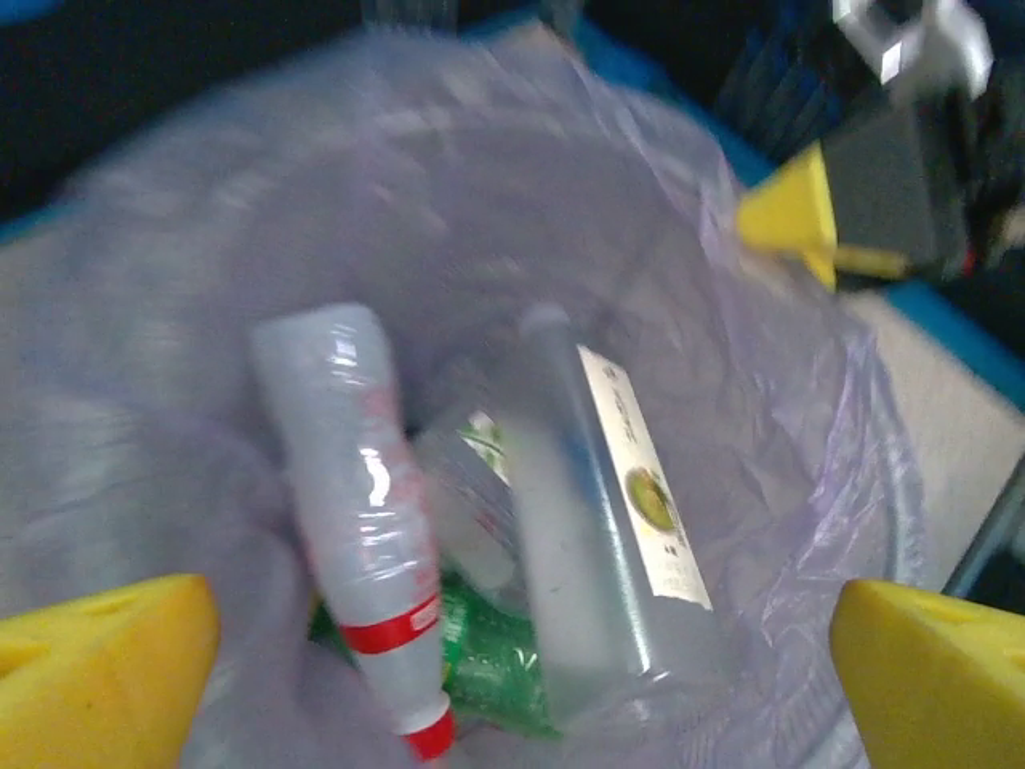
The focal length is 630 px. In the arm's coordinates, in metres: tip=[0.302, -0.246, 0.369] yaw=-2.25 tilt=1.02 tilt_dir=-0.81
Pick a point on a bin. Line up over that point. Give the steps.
Bin: at (160, 322)
Going straight down, the gripper lands at: (425, 701)
Offset right in the picture ≈ -0.097 m
Offset up in the picture ≈ 0.093 m
Picture right, in the arm's axes = (cos(yaw), sin(yaw)) = (cos(-2.25), sin(-2.25)) = (-0.628, -0.778)
Picture up, in the arm's axes = (-sin(yaw), cos(yaw)) = (0.778, -0.628)
Move = offset right × picture right + offset up × picture up = -0.097 × (-0.628, -0.778) + 0.093 × (0.778, -0.628) = (0.133, 0.017) m
New position = tip + move = (0.302, -0.246) + (0.133, 0.017) = (0.435, -0.229) m
Length of the move = √(0.133² + 0.017²) = 0.134 m
Already lined up (within 0.02 m)? 0.134 ≥ 0.02, so no
